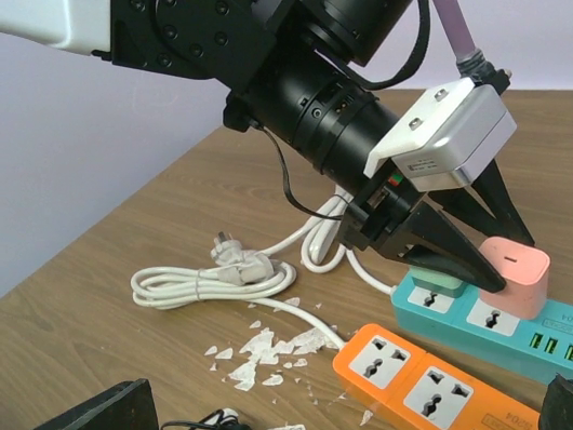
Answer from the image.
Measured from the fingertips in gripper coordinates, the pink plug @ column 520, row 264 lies 10.3 cm to the right, 4.2 cm down and 15.5 cm forward.
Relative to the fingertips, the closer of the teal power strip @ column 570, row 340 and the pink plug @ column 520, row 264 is the pink plug.
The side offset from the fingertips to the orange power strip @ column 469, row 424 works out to 7.3 cm to the right.
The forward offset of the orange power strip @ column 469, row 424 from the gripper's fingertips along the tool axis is 11.2 cm.
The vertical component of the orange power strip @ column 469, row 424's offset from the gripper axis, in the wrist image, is 12.7 cm down.
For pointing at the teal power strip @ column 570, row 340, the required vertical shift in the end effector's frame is down.
